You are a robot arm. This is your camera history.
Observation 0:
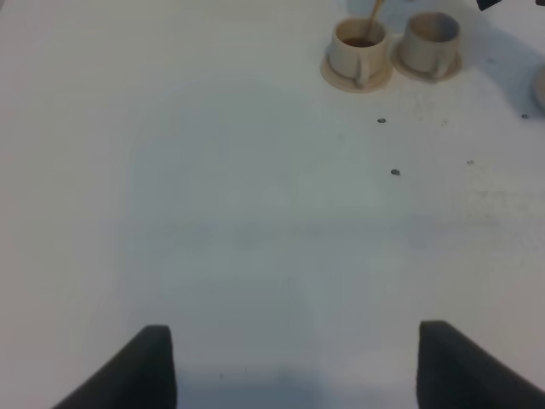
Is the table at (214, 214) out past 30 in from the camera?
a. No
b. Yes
a. No
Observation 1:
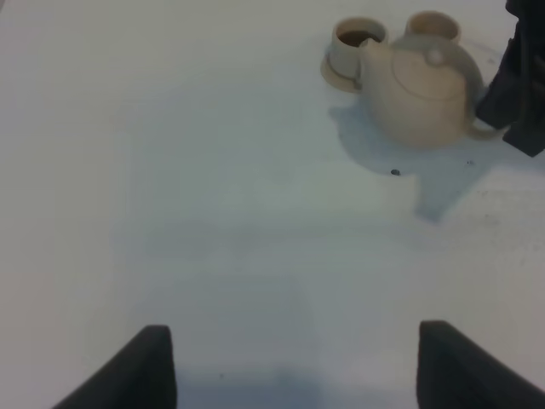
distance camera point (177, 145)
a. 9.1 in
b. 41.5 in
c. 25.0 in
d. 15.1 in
d. 15.1 in
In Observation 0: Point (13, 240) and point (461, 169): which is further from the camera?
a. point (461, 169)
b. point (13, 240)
a. point (461, 169)
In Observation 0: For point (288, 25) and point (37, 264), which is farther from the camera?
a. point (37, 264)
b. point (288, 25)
b. point (288, 25)
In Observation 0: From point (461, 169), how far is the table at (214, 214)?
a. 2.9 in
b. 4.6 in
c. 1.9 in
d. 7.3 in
d. 7.3 in
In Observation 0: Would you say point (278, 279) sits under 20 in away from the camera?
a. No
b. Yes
b. Yes
